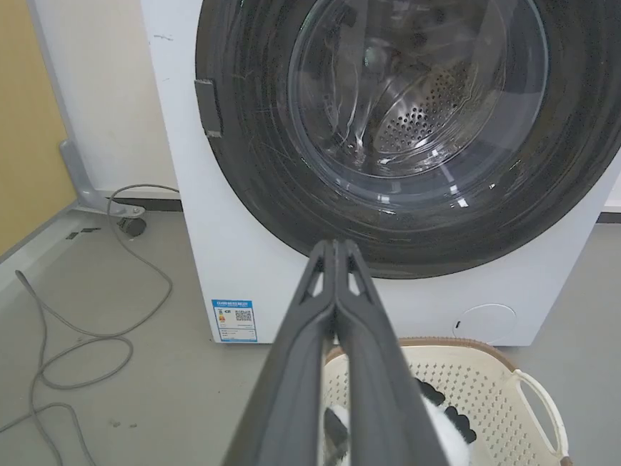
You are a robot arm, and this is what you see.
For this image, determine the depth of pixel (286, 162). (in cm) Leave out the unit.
45.7
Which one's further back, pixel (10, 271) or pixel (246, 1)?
pixel (10, 271)
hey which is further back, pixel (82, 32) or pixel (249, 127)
pixel (82, 32)
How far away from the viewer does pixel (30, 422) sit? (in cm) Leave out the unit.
59.4
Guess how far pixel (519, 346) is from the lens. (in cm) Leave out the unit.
67.9
